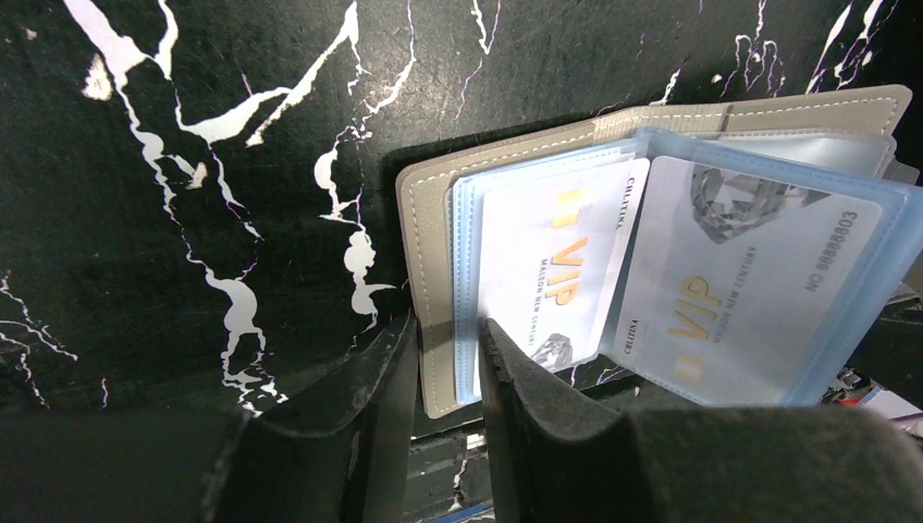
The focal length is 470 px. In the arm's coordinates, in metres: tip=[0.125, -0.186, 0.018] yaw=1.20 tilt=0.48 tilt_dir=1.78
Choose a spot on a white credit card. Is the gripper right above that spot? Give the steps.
White credit card: at (558, 218)
Where the gripper would land: (445, 322)
Error right in the image ≈ 0.033 m
Error up in the image ≈ 0.033 m
Image right, in the arm's axes = (cos(yaw), sin(yaw)) = (cos(1.20), sin(1.20)) = (0.362, 0.932)
Image up, in the arm's axes = (-sin(yaw), cos(yaw)) = (-0.932, 0.362)
Move = error right × image right + error up × image up = 0.033 × (0.362, 0.932) + 0.033 × (-0.932, 0.362) = (-0.019, 0.043) m
Target = tip + move = (0.125, -0.186) + (-0.019, 0.043) = (0.106, -0.143) m
Distance to move = √((-0.019)² + 0.043²) = 0.047 m
Lined up (within 0.02 m)? 0.047 ≥ 0.02, so no
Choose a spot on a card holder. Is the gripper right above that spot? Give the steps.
Card holder: at (863, 109)
Where the gripper would land: (445, 322)
Error right in the image ≈ 0.135 m
Error up in the image ≈ 0.057 m
Image right, in the arm's axes = (cos(yaw), sin(yaw)) = (cos(1.20), sin(1.20)) = (0.362, 0.932)
Image up, in the arm's axes = (-sin(yaw), cos(yaw)) = (-0.932, 0.362)
Move = error right × image right + error up × image up = 0.135 × (0.362, 0.932) + 0.057 × (-0.932, 0.362) = (-0.004, 0.146) m
Target = tip + move = (0.125, -0.186) + (-0.004, 0.146) = (0.121, -0.040) m
Distance to move = √((-0.004)² + 0.146²) = 0.146 m
Lined up (within 0.02 m)? 0.146 ≥ 0.02, so no
